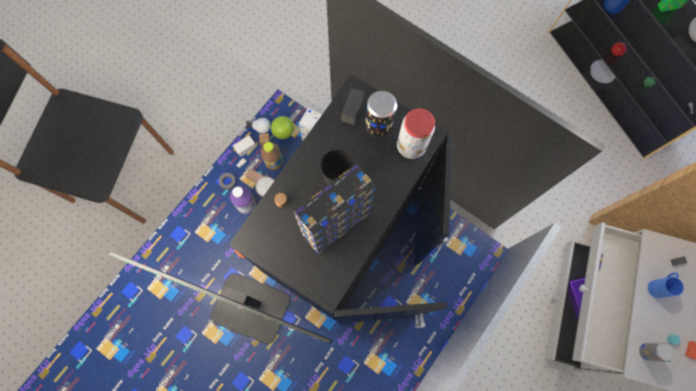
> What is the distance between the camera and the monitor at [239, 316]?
1.63 metres from the camera.
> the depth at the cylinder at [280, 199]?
The depth is 1.19 metres.
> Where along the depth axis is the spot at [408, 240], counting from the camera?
1.71 metres or so.
